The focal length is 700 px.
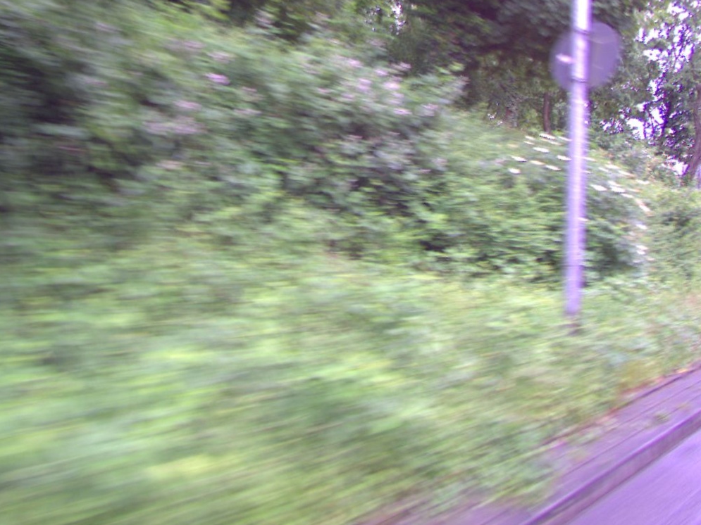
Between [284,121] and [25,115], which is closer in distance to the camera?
[25,115]

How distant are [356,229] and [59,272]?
4.90m

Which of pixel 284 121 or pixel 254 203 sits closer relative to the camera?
pixel 254 203

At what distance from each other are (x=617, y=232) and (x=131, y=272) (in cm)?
711

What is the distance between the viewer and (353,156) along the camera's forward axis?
9.10 m

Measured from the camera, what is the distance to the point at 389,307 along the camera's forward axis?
5.17 meters

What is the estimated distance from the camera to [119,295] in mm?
5043

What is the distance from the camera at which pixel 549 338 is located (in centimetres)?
630

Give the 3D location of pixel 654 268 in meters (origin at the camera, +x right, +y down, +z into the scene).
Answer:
(4.36, 0.06, 11.34)

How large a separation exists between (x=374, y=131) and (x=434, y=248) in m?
1.76

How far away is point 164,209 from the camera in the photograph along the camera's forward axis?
601cm

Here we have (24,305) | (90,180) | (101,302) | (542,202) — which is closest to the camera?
(101,302)

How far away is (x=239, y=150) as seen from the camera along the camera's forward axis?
848 cm

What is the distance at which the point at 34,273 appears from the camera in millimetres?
4476

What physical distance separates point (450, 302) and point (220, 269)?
2.13 metres

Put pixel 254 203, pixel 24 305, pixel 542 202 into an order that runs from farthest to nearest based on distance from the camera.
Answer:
pixel 542 202
pixel 254 203
pixel 24 305

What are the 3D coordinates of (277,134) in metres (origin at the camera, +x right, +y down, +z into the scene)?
(-0.92, -1.55, 8.75)

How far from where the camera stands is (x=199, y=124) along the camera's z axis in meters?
7.57

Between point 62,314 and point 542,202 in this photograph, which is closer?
point 62,314

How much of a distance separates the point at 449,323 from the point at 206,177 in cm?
436

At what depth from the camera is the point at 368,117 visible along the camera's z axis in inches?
365

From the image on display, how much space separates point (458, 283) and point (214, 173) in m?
3.02

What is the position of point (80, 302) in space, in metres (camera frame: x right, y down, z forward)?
(-1.80, 0.27, 4.49)
